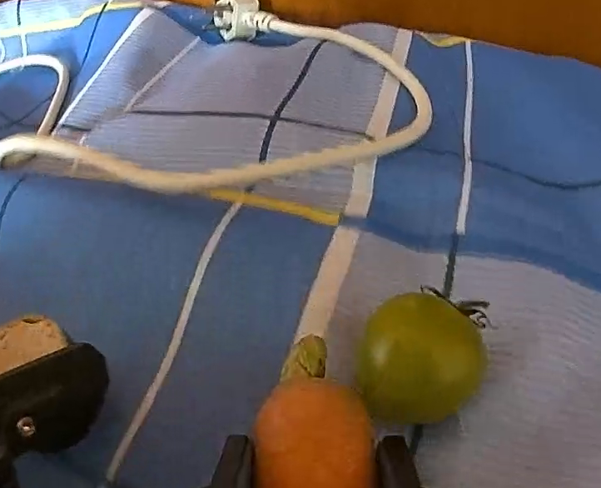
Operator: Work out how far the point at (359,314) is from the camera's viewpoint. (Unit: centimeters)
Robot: 15 centimeters.
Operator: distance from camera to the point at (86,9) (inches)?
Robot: 13 inches.
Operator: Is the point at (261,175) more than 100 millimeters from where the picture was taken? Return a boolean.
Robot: True
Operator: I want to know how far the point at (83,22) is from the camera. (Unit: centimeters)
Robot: 32 centimeters.
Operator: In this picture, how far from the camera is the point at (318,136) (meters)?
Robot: 0.20 meters.
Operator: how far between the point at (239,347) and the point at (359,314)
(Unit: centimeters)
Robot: 4 centimeters.
